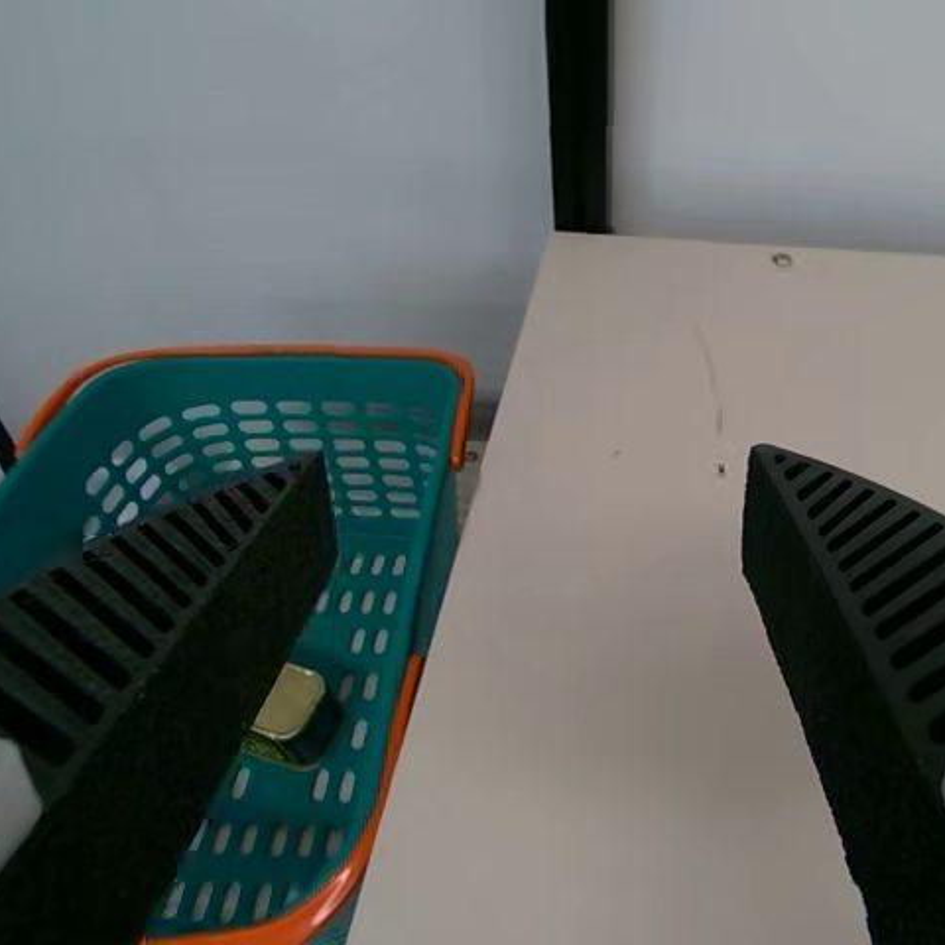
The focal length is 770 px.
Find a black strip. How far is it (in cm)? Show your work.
Position in the image: (583, 30)
Endpoints: (550, 117), (609, 117)
Apparent span = 609 - 550 = 59 px
True span ≈ 3.9 cm
Depth = focal length × true span / apparent span = 770 × 3.9 / 59 = 50.9 cm
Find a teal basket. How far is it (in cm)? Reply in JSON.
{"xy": [150, 434], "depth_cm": 54.8}
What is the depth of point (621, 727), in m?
0.319
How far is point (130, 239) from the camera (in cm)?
64.0
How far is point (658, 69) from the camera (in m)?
0.511
